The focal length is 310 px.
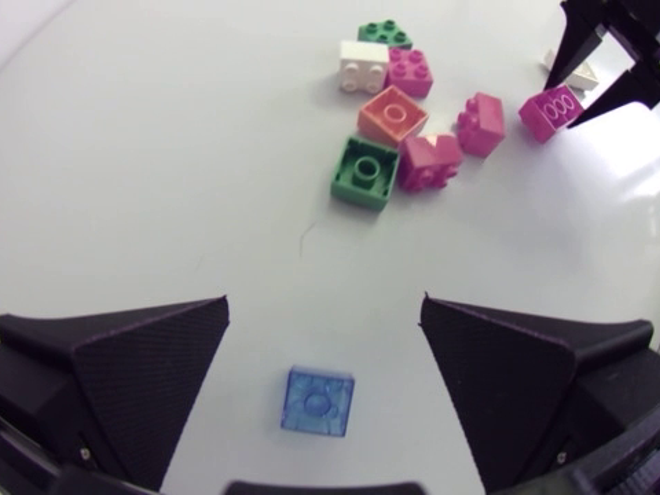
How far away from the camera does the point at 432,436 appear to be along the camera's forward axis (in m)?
0.152

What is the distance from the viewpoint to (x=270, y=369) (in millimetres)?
159

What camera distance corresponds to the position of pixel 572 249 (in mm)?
179

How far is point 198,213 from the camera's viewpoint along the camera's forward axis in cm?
17.7

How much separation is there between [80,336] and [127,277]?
0.145 m

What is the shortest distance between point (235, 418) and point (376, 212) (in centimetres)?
14.4

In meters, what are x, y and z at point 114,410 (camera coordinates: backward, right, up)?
(-0.047, -0.044, -0.035)

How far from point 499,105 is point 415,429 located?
206 millimetres

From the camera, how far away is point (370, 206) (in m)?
0.173

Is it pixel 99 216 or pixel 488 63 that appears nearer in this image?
pixel 99 216

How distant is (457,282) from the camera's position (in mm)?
172

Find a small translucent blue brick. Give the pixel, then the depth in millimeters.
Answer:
[318,403], 141 millimeters

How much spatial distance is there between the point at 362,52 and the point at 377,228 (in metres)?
0.114

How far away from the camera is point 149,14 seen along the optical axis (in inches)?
8.80

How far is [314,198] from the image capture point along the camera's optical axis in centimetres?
18.1

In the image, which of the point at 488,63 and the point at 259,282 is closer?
the point at 259,282

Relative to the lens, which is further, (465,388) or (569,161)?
(569,161)

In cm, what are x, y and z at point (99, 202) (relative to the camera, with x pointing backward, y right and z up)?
(-17.6, -16.3, 2.8)
